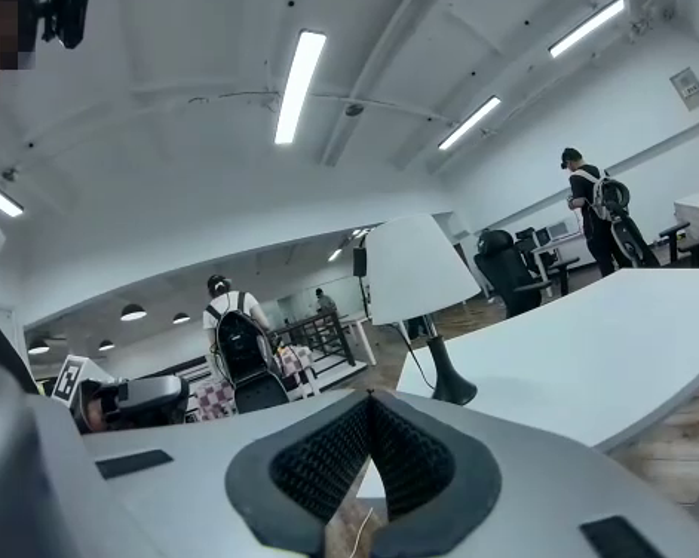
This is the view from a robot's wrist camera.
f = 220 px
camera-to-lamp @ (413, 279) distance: 37 centimetres
